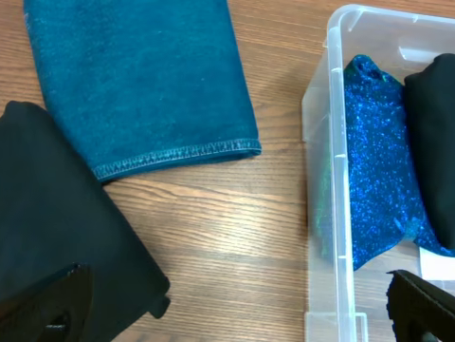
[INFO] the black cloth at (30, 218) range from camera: 11.1 inches
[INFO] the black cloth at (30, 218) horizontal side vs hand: Left
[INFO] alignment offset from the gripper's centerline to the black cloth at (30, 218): Left 7.6 inches, down 3.6 inches
